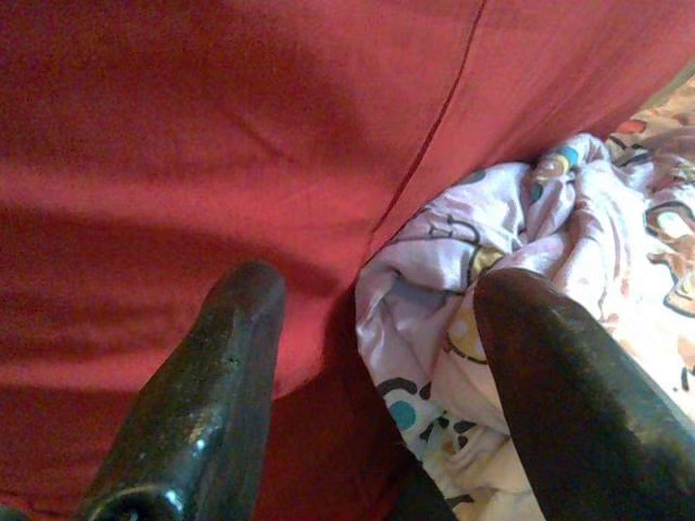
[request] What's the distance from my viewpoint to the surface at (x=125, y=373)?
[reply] Looks like 0.21 m.
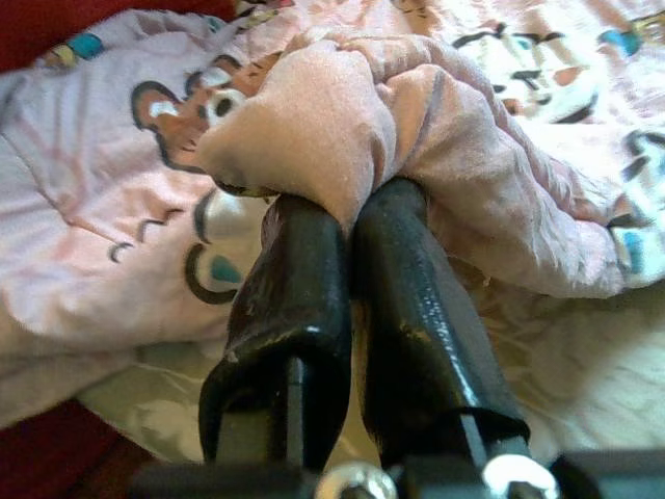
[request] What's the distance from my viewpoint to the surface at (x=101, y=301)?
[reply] Looks like 0.29 m.
